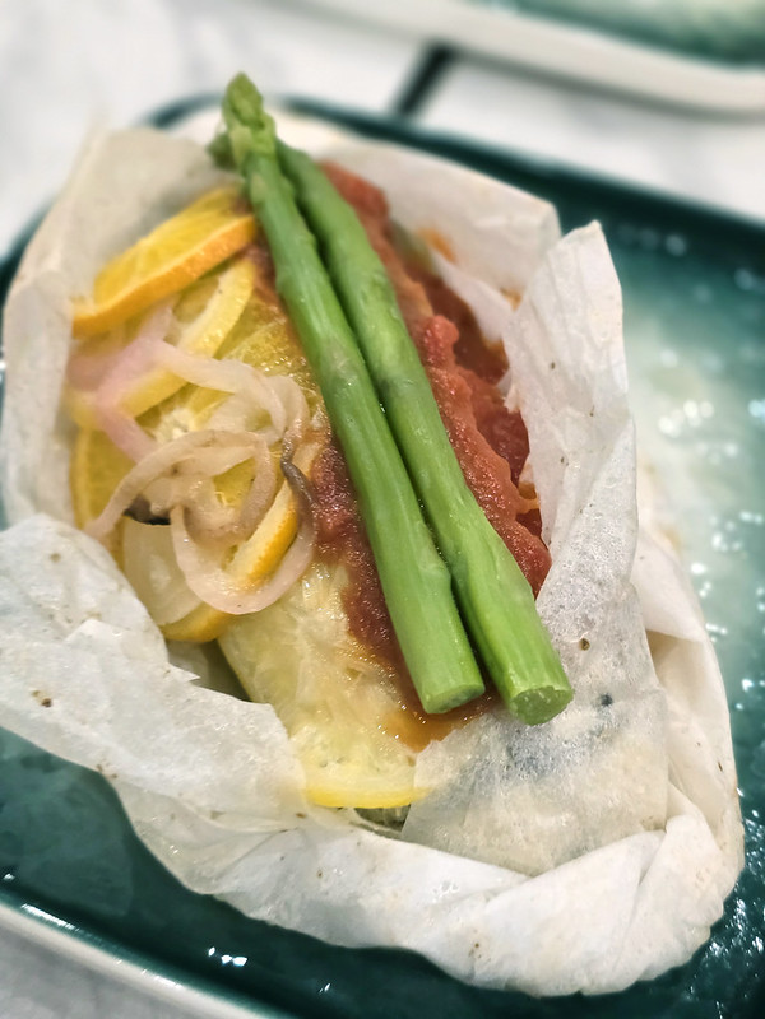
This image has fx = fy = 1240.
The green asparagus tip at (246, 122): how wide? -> 1.1 cm.
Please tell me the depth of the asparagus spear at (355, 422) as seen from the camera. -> 25.5 cm.
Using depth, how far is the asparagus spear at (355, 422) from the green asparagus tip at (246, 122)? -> 9.4 cm.
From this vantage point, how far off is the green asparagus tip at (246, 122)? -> 30.3 cm.
